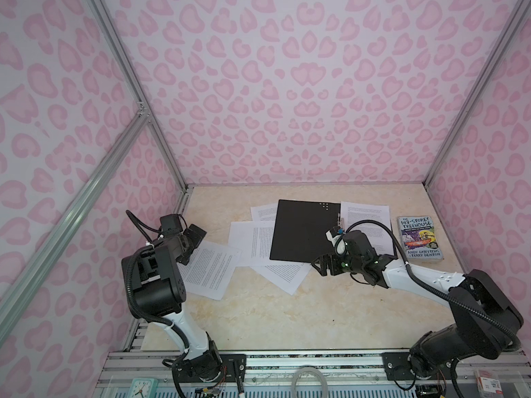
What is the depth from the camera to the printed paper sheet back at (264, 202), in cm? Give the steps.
Real span ~ 11.3 cm
Edge pixels: (252, 203), (277, 202)
Span in the image = sqrt((277 - 252)**2 + (203 - 202)**2) = 25 px
Focal length ~ 260 px
Depth = focal length * real span / span in the image = 260 * 11.3 / 25 = 117.5 cm
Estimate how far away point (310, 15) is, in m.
0.766
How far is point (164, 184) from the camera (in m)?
1.124
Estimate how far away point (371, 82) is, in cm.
91.2
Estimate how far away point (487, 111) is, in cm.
89.7
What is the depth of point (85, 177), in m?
0.705
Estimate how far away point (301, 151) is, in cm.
113.1
